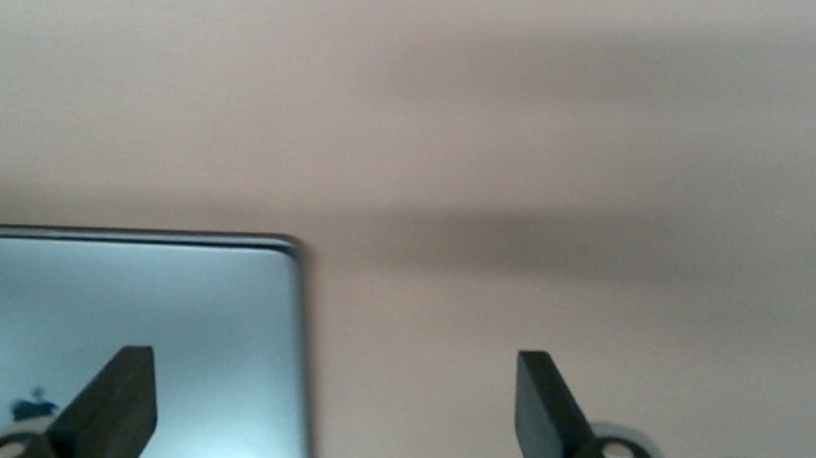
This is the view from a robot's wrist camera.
How far apart are the fingertips and the dark apple logo near column 35, row 407?
(A) 0.269 m
(B) 0.123 m
(C) 0.591 m
Answer: A
